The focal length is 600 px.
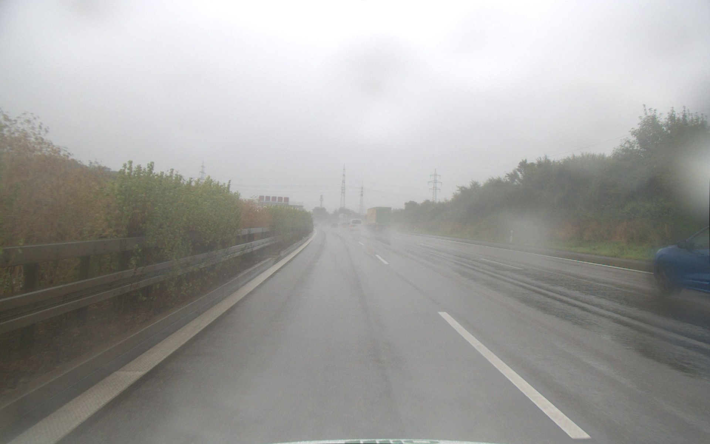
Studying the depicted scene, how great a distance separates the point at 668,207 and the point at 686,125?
510 centimetres

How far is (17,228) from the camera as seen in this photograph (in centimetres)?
618

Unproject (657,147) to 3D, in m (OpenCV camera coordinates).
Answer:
(18.12, -4.12, 36.51)

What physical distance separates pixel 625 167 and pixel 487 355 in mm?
40600

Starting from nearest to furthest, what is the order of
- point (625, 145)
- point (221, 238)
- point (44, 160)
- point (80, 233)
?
1. point (44, 160)
2. point (80, 233)
3. point (221, 238)
4. point (625, 145)

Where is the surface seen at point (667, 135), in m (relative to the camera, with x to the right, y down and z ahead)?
(18.51, -4.73, 36.05)

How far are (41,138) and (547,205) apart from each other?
2187 inches

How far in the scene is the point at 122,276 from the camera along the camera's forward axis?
28.6 feet

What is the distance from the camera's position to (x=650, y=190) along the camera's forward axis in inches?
1559

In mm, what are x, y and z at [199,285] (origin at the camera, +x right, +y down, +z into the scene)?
(-2928, 1151, 10807)

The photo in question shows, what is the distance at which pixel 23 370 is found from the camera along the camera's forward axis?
5.33 metres

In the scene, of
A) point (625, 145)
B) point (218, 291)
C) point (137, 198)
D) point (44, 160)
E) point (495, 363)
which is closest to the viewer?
point (495, 363)

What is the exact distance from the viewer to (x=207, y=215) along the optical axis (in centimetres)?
1181

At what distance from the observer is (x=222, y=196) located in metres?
14.4

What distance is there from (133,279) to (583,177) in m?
46.8

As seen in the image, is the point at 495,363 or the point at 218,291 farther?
the point at 218,291

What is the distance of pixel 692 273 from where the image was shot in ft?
40.5

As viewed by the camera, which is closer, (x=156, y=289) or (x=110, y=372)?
(x=110, y=372)

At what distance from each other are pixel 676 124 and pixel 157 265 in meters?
35.1

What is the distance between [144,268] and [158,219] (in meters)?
1.19

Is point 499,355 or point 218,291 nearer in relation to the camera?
point 499,355

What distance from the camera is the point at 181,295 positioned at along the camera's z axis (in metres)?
10.3

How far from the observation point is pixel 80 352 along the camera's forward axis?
19.9 feet
